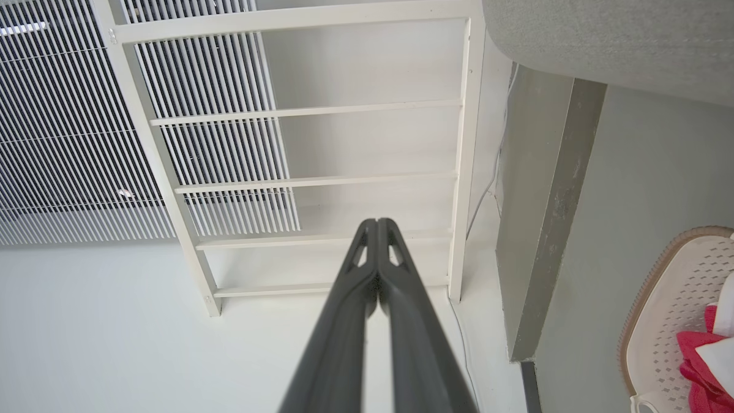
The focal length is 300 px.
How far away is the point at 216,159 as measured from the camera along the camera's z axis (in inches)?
34.01

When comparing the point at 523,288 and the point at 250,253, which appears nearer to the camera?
the point at 523,288

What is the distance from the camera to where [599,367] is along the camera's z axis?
0.658m

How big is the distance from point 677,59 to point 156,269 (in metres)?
1.430

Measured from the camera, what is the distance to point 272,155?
0.864m

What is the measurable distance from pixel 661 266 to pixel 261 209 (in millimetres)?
937

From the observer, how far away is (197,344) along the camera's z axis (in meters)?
1.043

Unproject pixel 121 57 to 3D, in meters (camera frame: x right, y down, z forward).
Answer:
(-0.583, -0.355, 0.691)

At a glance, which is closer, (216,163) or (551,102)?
(551,102)

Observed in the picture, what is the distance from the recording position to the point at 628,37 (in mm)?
177

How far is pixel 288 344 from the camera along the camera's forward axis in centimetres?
102.3

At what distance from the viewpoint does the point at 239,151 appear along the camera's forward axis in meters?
0.853

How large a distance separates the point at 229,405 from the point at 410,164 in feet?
3.292

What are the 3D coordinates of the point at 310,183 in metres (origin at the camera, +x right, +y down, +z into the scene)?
(-0.156, -0.064, 0.839)

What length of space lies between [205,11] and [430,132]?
0.721 metres

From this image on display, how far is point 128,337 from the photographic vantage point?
1.064 metres

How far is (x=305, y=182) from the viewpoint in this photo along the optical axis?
0.838 metres

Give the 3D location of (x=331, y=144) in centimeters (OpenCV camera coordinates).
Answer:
(-11.9, -21.5, 104.1)

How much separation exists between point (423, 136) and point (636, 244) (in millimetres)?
651

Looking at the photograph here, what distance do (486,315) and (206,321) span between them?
0.979 m

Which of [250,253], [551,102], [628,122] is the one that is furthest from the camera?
[250,253]

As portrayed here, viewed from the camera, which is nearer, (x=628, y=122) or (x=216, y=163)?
(x=628, y=122)

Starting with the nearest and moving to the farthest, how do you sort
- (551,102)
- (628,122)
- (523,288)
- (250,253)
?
(628,122) → (551,102) → (523,288) → (250,253)
